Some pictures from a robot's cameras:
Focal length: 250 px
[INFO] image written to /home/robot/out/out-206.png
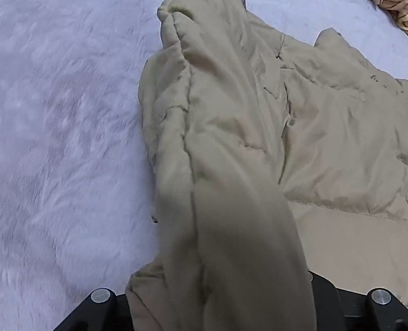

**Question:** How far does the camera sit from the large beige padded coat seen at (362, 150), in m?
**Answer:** 0.191 m.

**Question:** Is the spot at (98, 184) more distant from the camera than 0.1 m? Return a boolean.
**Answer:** True

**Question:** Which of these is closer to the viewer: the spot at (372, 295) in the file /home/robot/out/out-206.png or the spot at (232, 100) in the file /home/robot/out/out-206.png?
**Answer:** The spot at (372, 295) in the file /home/robot/out/out-206.png.

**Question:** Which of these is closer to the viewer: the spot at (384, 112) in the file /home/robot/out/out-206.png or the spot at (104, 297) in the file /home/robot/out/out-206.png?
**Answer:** The spot at (104, 297) in the file /home/robot/out/out-206.png.

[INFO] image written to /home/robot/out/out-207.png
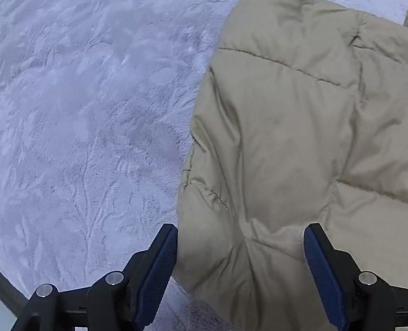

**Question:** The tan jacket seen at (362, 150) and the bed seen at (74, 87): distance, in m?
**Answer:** 0.284 m.

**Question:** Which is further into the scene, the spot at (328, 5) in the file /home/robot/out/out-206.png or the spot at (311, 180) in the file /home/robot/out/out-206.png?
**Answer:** The spot at (328, 5) in the file /home/robot/out/out-206.png.

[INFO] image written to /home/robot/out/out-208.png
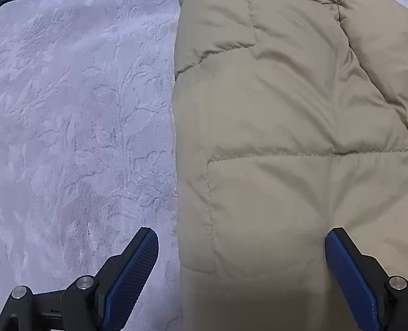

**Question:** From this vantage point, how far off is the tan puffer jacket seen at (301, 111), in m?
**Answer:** 0.119 m.

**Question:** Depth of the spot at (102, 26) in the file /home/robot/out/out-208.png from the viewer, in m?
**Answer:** 0.271 m.

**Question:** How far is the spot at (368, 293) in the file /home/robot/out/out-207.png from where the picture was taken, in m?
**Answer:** 0.059 m.

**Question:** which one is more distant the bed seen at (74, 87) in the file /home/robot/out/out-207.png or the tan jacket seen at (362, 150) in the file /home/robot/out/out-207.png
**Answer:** The bed.

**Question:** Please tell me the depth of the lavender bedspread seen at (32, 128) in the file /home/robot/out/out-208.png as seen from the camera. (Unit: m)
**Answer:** 0.232 m.

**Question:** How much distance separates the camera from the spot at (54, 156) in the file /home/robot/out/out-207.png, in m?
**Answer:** 0.228 m.

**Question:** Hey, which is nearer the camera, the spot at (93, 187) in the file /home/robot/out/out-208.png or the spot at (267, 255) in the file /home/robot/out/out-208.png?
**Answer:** The spot at (267, 255) in the file /home/robot/out/out-208.png.

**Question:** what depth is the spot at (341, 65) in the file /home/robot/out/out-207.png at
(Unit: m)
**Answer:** 0.144 m.

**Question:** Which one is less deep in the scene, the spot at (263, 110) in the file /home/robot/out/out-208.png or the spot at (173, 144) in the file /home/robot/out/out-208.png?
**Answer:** The spot at (263, 110) in the file /home/robot/out/out-208.png.

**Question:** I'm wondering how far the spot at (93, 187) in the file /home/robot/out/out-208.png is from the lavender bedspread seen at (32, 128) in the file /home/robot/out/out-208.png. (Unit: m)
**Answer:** 0.109 m.

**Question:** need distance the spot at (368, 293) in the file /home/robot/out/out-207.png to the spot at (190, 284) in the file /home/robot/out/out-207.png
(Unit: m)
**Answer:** 0.099 m.

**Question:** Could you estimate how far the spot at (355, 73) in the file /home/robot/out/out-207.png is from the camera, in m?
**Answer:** 0.141 m.

